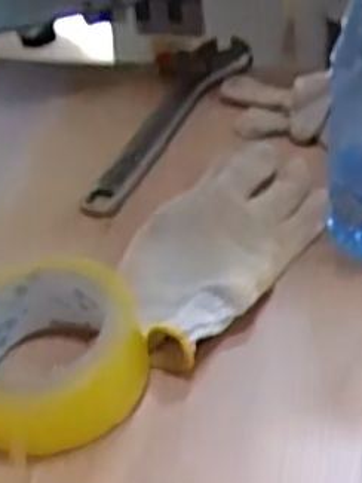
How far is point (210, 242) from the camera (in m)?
0.551
